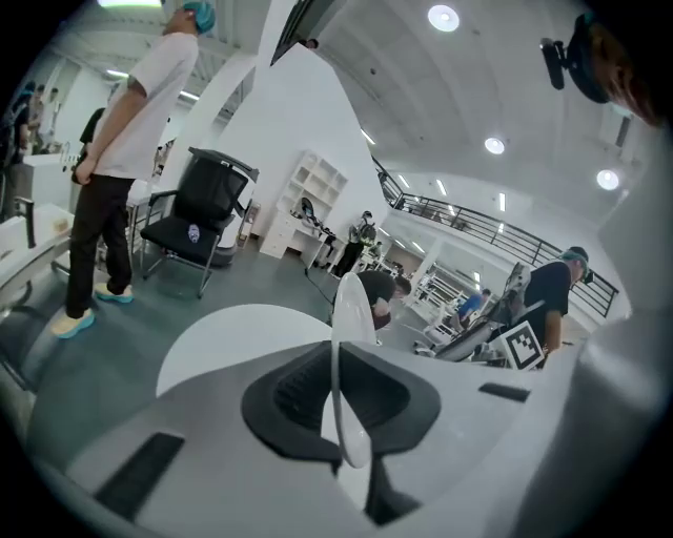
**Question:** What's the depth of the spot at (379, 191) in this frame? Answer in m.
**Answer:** It's 3.506 m away.

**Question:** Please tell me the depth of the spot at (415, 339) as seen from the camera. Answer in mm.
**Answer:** I'd say 2564 mm.

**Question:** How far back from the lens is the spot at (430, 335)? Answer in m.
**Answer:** The camera is 2.023 m from the spot at (430, 335).

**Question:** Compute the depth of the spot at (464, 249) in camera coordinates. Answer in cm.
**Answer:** It's about 398.5 cm away.

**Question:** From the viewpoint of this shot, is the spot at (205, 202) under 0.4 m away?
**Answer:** No

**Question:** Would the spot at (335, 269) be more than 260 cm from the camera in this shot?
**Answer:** Yes

